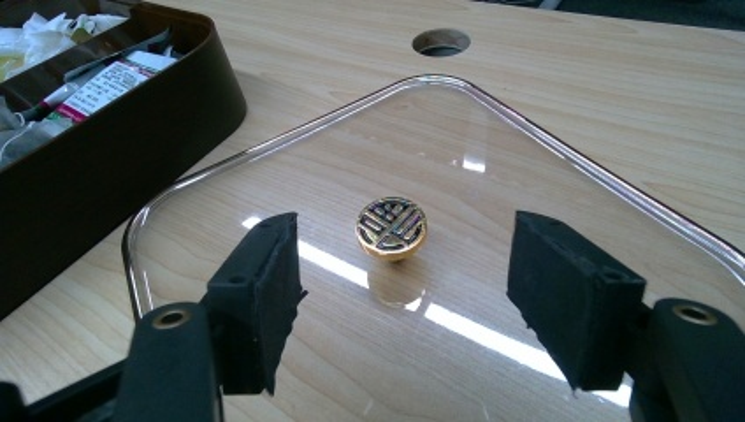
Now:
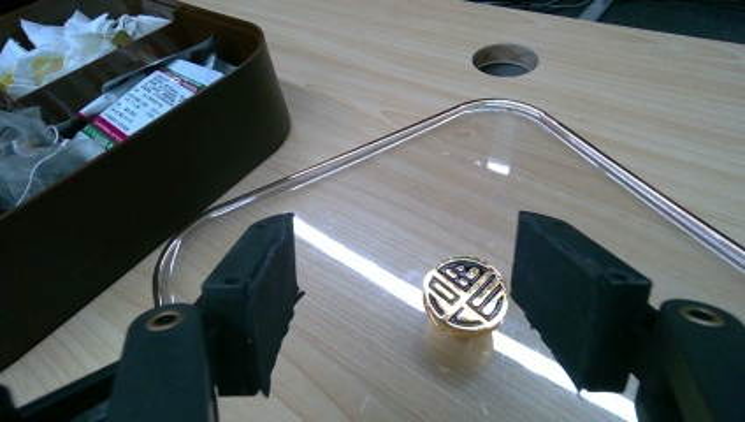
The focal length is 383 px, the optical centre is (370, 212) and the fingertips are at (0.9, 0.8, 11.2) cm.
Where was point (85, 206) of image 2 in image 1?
[53, 178]
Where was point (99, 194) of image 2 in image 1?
[66, 167]
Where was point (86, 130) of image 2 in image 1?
[51, 117]
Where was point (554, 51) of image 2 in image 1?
[483, 33]
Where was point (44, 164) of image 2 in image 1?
[12, 143]
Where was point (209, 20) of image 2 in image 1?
[164, 15]
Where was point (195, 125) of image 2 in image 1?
[154, 105]
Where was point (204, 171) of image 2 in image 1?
[165, 148]
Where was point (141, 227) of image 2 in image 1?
[108, 199]
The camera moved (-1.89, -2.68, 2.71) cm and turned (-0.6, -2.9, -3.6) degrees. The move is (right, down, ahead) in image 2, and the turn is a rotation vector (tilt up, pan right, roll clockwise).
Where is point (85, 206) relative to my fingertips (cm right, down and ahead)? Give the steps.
In image 1: (53, 178)
Lens distortion: small
Corrected for the turn = (53, 178) rotated by (0.6, 2.9, 3.6) degrees = (87, 157)
Disparity in y = 157 − 206 = -49 px
Pixels from centre = 157 − 212 = -55 px
Depth = (focal length × move down − pixels from centre × move ahead) / disparity = (383 × (-2.68) − (-55) × 2.71) / (-49) = (-1026.44 − (-149.05)) / (-49) = -877.39 / (-49) = 17.9 cm
Right of the camera ≈ -13.5 cm
Down from the camera ≈ -0.3 cm
From the fingertips = (right, down, depth) − fingertips = (-13.5, -0.3, 17.9) − (0.9, 0.8, 11.2) = (-14.4, -1.1, 6.7) cm
Between the fingers? no
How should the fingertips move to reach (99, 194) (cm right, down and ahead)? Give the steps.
In image 1: (66, 167)
Lens distortion: small
Corrected for the turn = (66, 167) rotated by (0.6, 2.9, 3.6) degrees = (99, 147)
Disparity in y = 147 − 194 = -47 px
Pixels from centre = 147 − 212 = -65 px
Depth = (focal length × move down − pixels from centre × move ahead) / disparity = (383 × (-2.68) − (-65) × 2.71) / (-47) = (-1026.44 − (-176.15)) / (-47) = -850.29 / (-47) = 18.1 cm
Right of the camera ≈ -13.0 cm
Down from the camera ≈ -0.9 cm
From the fingertips = (right, down, depth) − fingertips = (-13.0, -0.9, 18.1) − (0.9, 0.8, 11.2) = (-13.9, -1.7, 6.9) cm
Between the fingers? no
